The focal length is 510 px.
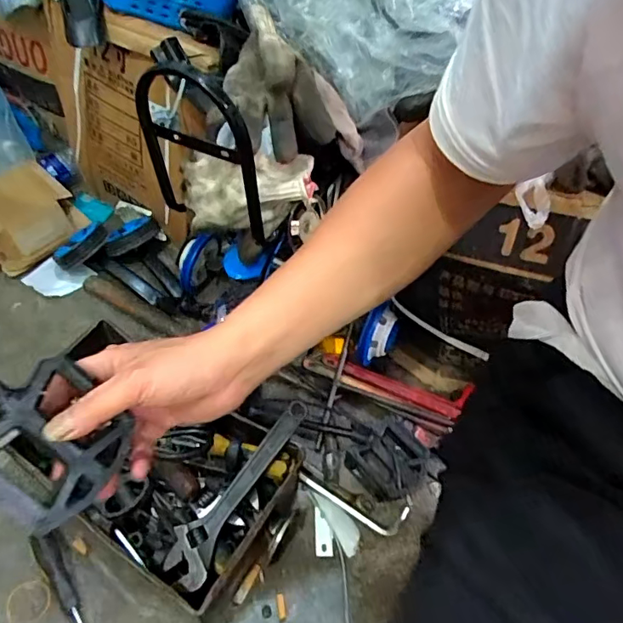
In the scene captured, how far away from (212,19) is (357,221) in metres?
0.463

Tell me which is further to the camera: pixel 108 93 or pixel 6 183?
pixel 6 183

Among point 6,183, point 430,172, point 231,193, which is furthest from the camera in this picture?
point 6,183

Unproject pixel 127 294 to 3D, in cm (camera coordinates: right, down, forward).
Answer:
(-31.8, -3.0, 86.4)

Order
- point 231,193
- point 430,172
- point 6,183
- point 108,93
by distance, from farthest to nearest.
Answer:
point 6,183, point 108,93, point 231,193, point 430,172

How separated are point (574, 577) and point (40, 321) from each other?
825 millimetres

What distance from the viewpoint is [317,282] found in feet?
1.258

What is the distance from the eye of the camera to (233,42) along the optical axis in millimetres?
635

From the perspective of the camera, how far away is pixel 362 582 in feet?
2.204

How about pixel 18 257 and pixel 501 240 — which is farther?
pixel 18 257

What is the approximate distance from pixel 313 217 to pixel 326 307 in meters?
0.215

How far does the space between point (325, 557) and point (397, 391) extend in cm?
25.8

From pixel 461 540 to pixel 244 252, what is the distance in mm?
410

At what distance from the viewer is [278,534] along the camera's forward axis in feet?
2.037

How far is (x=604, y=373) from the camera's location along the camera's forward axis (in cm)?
32.7

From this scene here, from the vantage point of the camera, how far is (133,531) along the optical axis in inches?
24.77

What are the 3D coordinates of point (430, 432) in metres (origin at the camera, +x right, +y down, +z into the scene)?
(0.167, 0.169, 0.762)

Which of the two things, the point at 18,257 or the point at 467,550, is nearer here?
the point at 467,550

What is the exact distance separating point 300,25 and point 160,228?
19.28 inches

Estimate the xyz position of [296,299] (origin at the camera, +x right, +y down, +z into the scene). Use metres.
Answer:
(-0.012, -0.010, 0.381)

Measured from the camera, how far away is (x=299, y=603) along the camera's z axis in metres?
0.644

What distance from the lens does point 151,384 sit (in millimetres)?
354

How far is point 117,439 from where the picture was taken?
0.361m
